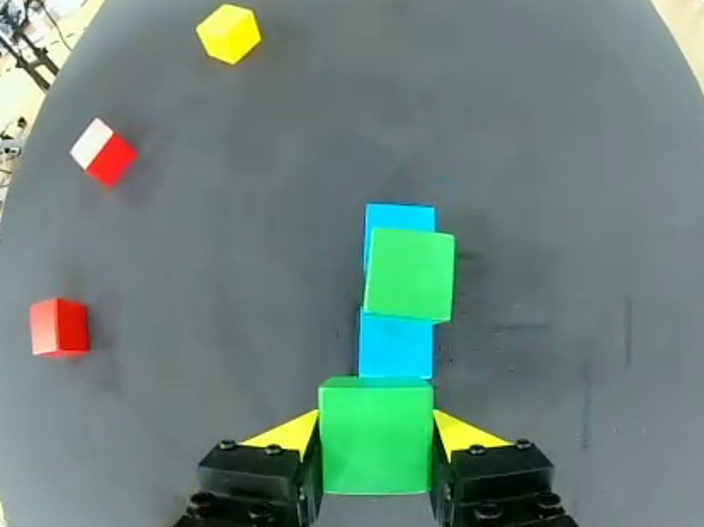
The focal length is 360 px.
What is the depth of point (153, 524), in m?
0.15
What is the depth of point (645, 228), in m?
0.19
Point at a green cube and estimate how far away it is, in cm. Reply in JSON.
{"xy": [374, 420], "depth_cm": 8.7}
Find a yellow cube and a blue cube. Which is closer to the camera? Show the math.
Yellow cube: pixel (228, 33), depth ≈ 17.8 cm
Blue cube: pixel (395, 344), depth ≈ 14.5 cm
Compare the depths: 14.5 < 17.8
Answer: blue cube
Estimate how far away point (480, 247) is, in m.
0.18
